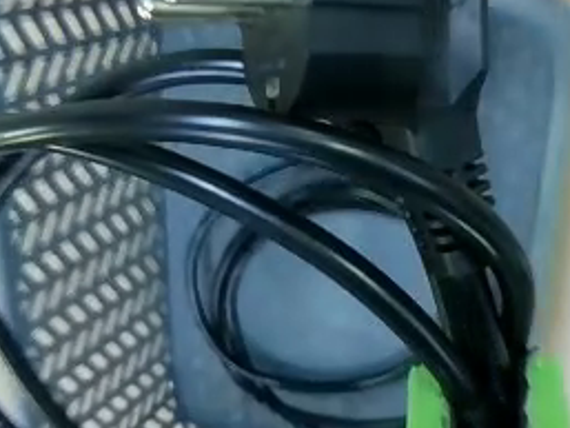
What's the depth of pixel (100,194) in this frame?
15.1in
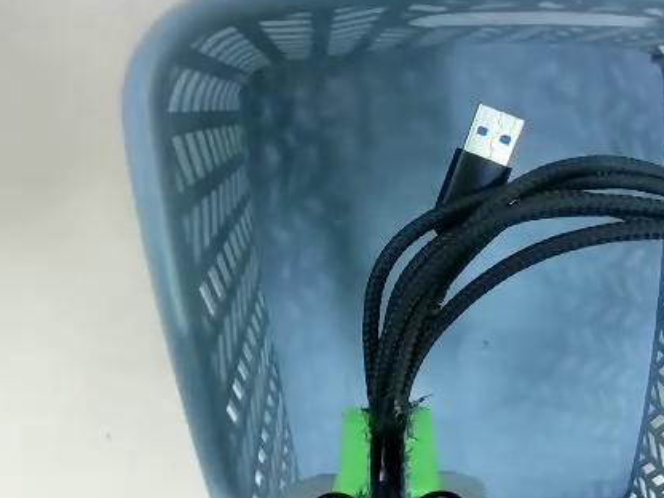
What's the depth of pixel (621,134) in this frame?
9.8in
